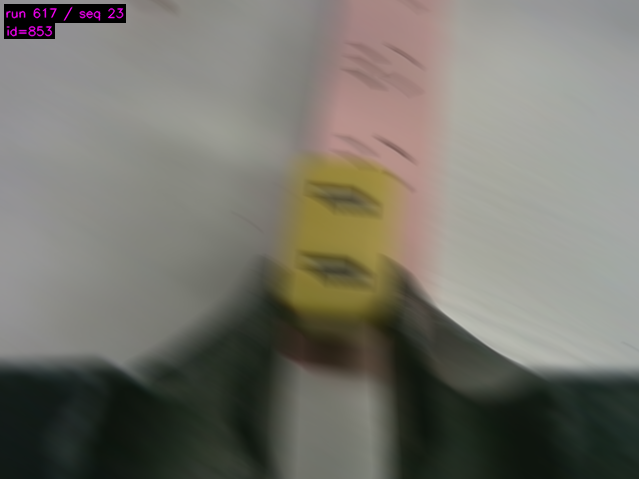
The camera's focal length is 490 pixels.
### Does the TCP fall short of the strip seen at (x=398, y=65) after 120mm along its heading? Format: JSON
{"value": false}

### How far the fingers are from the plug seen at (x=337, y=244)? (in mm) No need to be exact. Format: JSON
{"value_mm": 37}

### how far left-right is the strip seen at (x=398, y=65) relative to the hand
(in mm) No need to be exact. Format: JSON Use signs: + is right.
{"right_mm": 24}

